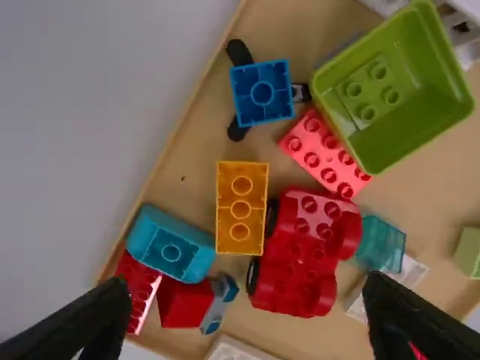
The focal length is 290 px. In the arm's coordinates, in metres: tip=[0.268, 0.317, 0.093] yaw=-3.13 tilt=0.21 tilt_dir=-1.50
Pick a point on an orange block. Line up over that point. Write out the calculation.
Orange block: at (241, 208)
Spot straight below the gripper: (249, 197)
Error right in the image ≈ -0.005 m
Error up in the image ≈ -0.008 m
Image right, in the arm's axes = (cos(yaw), sin(yaw)) = (cos(-3.13), sin(-3.13)) = (-1.000, -0.012)
Image up, in the arm's axes = (-sin(yaw), cos(yaw)) = (0.012, -1.000)
Move = error right × image right + error up × image up = -0.005 × (-1.000, -0.012) + (-0.008) × (0.012, -1.000) = (0.005, 0.008) m
Goal = tip + move = (0.268, 0.317) + (0.005, 0.008) = (0.273, 0.325) m
Length of the move = √(0.005² + 0.008²) = 0.009 m
Already lined up (within 0.02 m)? 0.009 < 0.02, so yes
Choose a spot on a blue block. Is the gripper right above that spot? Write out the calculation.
Blue block: at (262, 93)
Spot straight below the gripper: (249, 197)
Error right in the image ≈ 0.009 m
Error up in the image ≈ 0.065 m
Image right, in the arm's axes = (cos(yaw), sin(yaw)) = (cos(-3.13), sin(-3.13)) = (-1.000, -0.012)
Image up, in the arm's axes = (-sin(yaw), cos(yaw)) = (0.012, -1.000)
Move = error right × image right + error up × image up = 0.009 × (-1.000, -0.012) + 0.065 × (0.012, -1.000) = (-0.008, -0.065) m
Goal = tip + move = (0.268, 0.317) + (-0.008, -0.065) = (0.260, 0.252) m
Length of the move = √((-0.008)² + (-0.065)²) = 0.065 m
Lined up (within 0.02 m)? 0.065 ≥ 0.02, so no
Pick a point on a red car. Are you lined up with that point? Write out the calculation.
Red car: at (300, 256)
Spot straight below the gripper: (249, 197)
Error right in the image ≈ 0.035 m
Error up in the image ≈ -0.043 m
Image right, in the arm's axes = (cos(yaw), sin(yaw)) = (cos(-3.13), sin(-3.13)) = (-1.000, -0.012)
Image up, in the arm's axes = (-sin(yaw), cos(yaw)) = (0.012, -1.000)
Move = error right × image right + error up × image up = 0.035 × (-1.000, -0.012) + (-0.043) × (0.012, -1.000) = (-0.036, 0.043) m
Goal = tip + move = (0.268, 0.317) + (-0.036, 0.043) = (0.232, 0.360) m
Length of the move = √((-0.036)² + 0.043²) = 0.056 m
Lined up (within 0.02 m)? 0.056 ≥ 0.02, so no
